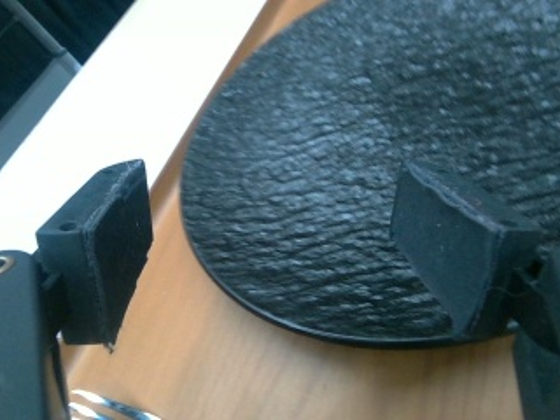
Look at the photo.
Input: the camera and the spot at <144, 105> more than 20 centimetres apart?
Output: Yes
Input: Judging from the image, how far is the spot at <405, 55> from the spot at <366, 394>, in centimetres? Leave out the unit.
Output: 16.1
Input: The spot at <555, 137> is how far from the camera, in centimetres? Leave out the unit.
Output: 14.4
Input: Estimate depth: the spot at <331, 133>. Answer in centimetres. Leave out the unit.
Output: 18.7
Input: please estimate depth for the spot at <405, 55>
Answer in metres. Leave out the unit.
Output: 0.198
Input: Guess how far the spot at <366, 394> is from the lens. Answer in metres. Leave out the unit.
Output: 0.130
